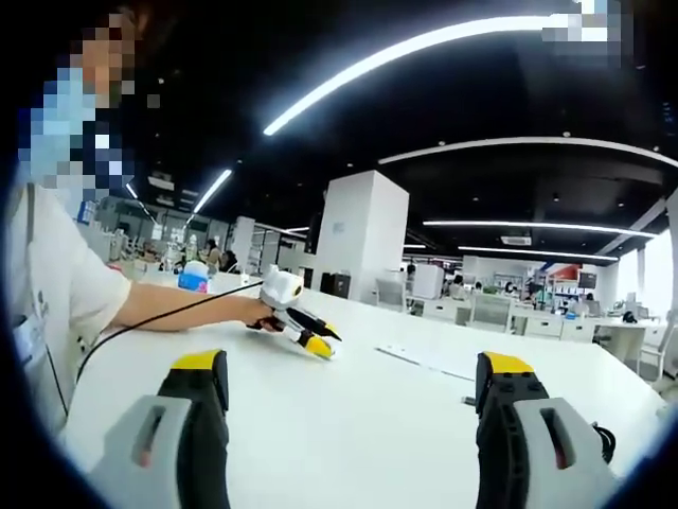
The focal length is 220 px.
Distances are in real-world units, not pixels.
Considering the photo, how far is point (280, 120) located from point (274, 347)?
270.3 cm

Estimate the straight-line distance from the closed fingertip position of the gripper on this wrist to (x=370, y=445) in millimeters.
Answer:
141

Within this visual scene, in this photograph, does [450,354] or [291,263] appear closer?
[450,354]

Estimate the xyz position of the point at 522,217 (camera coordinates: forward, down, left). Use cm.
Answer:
(379.6, -89.3, -375.0)

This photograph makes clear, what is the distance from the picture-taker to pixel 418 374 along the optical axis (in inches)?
14.68

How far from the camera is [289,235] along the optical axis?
19.585ft

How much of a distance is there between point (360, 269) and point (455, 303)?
4.447 feet

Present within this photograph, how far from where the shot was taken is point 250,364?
0.311 metres

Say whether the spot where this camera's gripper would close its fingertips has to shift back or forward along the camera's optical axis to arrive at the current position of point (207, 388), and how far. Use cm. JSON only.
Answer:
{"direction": "back", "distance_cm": 6.3}

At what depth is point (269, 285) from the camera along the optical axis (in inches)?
16.08

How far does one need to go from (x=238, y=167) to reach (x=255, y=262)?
9.508 ft

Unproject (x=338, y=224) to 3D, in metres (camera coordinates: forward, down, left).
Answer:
(3.620, -0.560, 0.210)

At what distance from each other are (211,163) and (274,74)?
2.801m

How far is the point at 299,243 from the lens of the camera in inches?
227.41

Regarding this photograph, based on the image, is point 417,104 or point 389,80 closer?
point 389,80

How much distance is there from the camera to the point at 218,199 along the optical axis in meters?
5.233

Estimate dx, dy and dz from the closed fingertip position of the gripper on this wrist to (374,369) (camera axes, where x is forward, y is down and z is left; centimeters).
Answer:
(25.8, 15.4, -3.2)

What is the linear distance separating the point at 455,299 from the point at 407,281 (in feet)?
3.001

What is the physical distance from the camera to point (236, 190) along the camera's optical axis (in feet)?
15.884

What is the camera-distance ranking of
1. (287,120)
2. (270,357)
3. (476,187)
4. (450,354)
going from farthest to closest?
(476,187) → (287,120) → (450,354) → (270,357)

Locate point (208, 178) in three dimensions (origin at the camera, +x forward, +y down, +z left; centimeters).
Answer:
(423.5, -187.9, 336.3)

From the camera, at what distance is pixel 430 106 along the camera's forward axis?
198.2 cm

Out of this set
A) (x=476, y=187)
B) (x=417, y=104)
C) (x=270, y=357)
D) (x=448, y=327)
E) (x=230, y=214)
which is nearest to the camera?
(x=270, y=357)

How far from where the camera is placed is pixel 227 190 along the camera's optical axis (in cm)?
482.6

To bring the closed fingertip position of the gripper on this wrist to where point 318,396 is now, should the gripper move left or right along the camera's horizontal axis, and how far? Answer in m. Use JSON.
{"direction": "left", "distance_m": 0.056}

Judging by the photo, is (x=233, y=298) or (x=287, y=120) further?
(x=287, y=120)

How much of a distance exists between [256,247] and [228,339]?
617.0cm
